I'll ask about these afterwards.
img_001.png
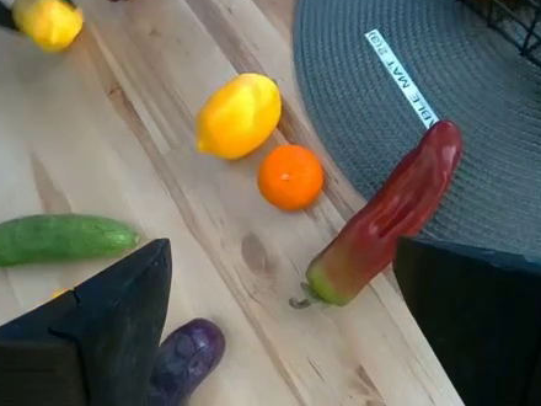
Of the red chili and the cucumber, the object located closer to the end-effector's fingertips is the red chili.
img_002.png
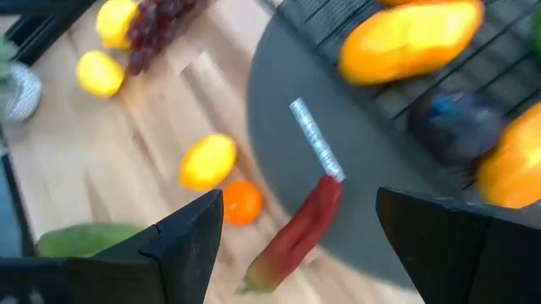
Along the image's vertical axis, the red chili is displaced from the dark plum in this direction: down.
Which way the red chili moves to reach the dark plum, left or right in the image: right.
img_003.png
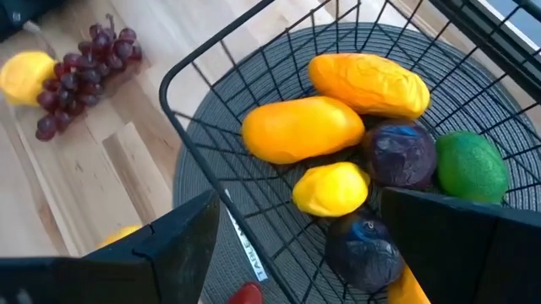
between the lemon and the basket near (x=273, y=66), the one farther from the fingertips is the lemon.
